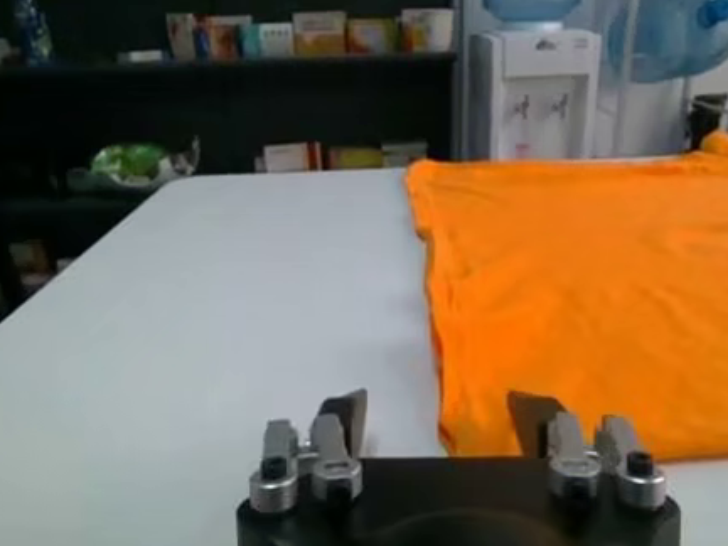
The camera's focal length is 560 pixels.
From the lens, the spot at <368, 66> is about 173 centimeters away.
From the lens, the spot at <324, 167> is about 185 centimeters away.
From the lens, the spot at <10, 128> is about 185 centimeters away.
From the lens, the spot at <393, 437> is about 24 centimeters away.
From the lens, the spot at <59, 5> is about 171 centimeters away.
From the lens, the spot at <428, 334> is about 31 centimeters away.
